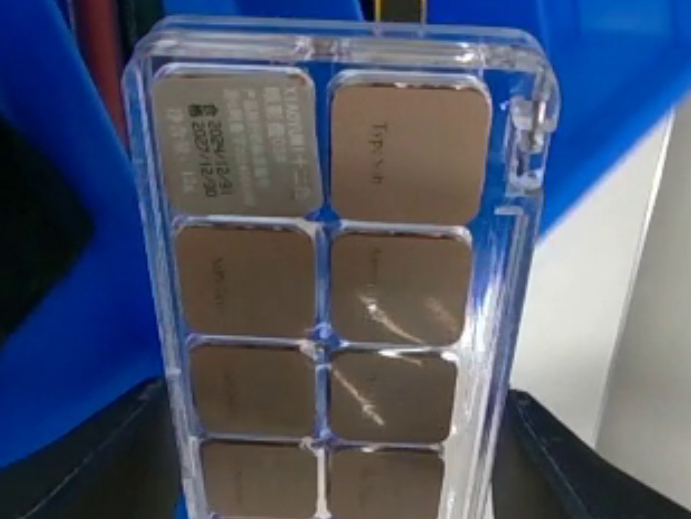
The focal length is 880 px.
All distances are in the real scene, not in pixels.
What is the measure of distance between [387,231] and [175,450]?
0.168 ft

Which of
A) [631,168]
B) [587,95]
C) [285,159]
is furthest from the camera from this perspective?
[631,168]

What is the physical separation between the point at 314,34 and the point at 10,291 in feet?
0.546

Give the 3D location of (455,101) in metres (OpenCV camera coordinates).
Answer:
(0.013, -0.018, 0.103)

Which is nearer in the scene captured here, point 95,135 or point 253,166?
point 253,166

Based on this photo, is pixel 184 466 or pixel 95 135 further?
pixel 95 135

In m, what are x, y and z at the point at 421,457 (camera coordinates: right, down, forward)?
(0.011, 0.030, 0.130)

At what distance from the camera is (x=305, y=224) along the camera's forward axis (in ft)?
0.372

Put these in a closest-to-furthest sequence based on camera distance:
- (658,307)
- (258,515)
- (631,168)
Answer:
1. (258,515)
2. (631,168)
3. (658,307)

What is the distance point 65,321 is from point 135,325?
2.3 cm

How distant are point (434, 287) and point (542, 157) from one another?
0.073 ft

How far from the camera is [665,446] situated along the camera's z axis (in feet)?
1.991

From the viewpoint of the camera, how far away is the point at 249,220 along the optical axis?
0.373 ft

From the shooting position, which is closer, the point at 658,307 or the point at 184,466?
the point at 184,466

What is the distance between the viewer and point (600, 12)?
0.387 meters

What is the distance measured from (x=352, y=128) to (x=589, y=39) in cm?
32.1

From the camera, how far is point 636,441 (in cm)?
62.2

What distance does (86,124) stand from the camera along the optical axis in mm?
211

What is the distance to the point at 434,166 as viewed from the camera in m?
0.107

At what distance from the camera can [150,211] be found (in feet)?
0.374

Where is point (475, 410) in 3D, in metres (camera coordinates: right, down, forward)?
(0.019, 0.022, 0.127)

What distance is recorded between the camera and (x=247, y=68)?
0.336 ft
